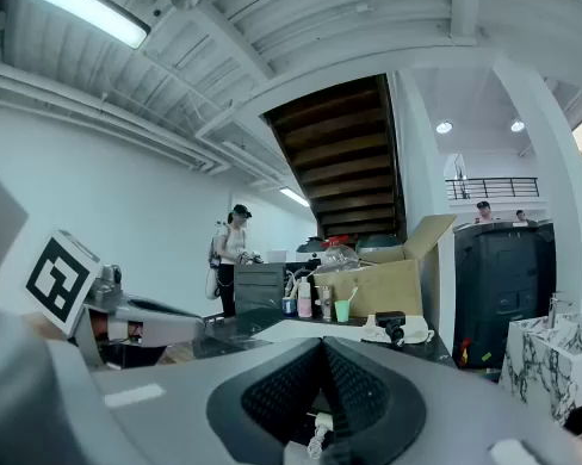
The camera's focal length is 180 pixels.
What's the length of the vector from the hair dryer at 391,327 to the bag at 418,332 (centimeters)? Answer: 9.3 cm
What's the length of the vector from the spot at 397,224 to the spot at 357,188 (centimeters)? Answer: 86.1 cm
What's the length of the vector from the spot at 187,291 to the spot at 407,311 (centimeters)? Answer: 257.1 cm
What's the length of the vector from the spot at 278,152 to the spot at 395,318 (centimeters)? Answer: 242.9 cm
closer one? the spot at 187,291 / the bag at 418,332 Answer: The bag at 418,332
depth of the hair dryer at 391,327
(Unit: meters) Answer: 0.509 m
